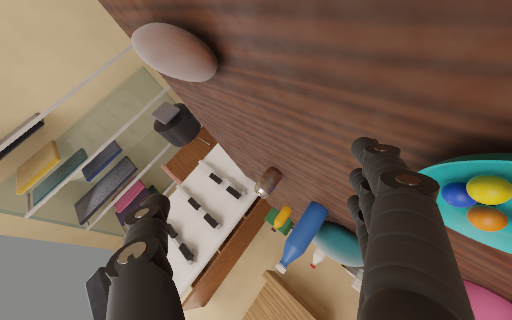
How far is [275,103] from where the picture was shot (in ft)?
0.976

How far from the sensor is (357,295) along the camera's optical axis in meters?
1.849

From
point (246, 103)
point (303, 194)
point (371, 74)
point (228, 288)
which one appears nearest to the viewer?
point (371, 74)

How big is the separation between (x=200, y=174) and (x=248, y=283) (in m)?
1.724

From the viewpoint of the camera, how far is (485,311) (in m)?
0.317

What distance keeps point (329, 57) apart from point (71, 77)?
116.81 inches

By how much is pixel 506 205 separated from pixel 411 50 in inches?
7.10

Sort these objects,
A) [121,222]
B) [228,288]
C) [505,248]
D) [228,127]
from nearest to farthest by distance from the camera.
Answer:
1. [505,248]
2. [228,127]
3. [228,288]
4. [121,222]

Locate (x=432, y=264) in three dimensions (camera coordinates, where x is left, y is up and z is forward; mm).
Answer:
(-38, -22, 39)

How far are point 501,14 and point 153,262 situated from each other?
214mm

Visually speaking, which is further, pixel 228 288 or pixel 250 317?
pixel 228 288

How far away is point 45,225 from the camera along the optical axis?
240.5 centimetres

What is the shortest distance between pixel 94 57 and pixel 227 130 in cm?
258.1

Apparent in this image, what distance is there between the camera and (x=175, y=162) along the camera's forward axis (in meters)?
2.328

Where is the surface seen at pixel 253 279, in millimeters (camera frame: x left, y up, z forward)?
(31, -1476, 2237)

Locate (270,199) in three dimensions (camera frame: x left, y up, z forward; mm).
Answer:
(-104, -283, 1298)

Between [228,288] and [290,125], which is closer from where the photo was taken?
[290,125]

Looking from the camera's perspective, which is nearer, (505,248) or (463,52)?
(463,52)

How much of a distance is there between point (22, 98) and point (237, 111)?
280.0 centimetres

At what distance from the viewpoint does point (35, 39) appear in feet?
5.810

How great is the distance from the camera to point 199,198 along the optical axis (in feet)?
3.914

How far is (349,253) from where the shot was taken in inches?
22.38

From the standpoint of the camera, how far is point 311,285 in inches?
79.38
